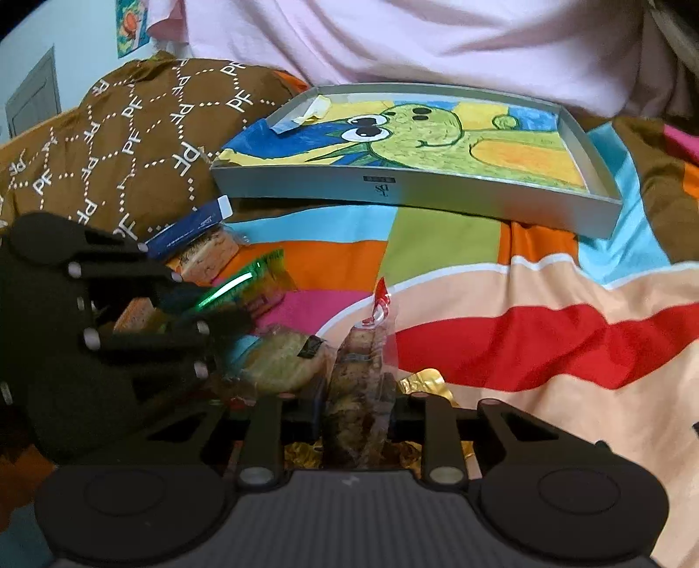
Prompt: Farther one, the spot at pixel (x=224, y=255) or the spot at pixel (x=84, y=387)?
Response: spot at pixel (x=224, y=255)

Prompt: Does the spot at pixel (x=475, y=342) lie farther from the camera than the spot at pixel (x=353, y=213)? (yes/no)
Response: no

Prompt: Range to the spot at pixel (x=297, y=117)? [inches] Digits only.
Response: 14.4

